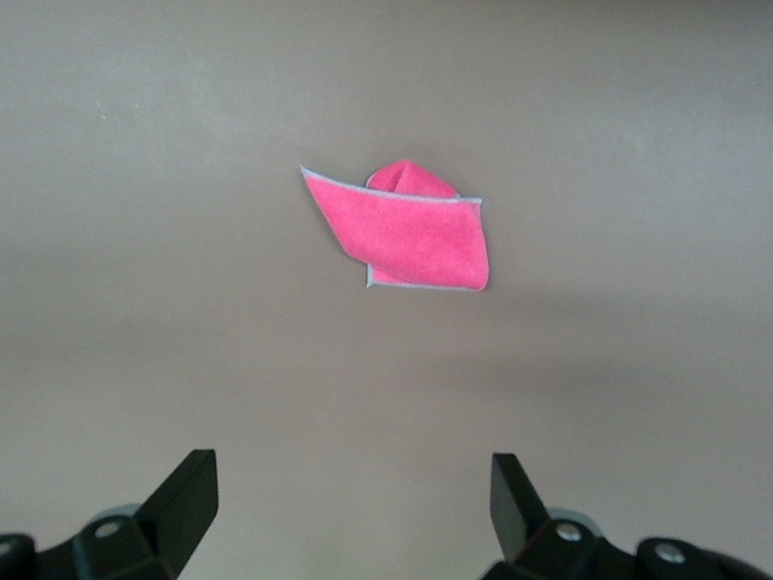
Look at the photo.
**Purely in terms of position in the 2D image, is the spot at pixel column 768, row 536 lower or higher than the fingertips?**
lower

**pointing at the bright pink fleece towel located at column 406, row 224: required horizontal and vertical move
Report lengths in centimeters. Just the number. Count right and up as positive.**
3.2, 9.2

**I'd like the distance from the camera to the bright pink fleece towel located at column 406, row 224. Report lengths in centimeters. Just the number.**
50.3

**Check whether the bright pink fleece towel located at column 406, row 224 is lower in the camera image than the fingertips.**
no

